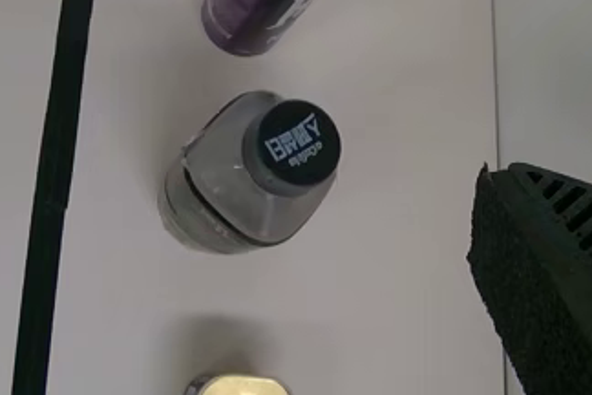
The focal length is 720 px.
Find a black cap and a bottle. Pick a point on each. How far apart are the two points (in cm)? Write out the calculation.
Black cap: at (300, 147), depth ≈ 30.3 cm
Bottle: at (251, 178), depth ≈ 31.8 cm
Difference across the image ≈ 2.5 cm
Depth difference = 31.8 - 30.3 = 1.5 cm
Total distance = √(difference across the image² + depth difference²) = √(2.5² + 1.5²) = 2.9 cm
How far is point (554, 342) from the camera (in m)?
0.085
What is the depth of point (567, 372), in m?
0.081
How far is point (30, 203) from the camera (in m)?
0.419
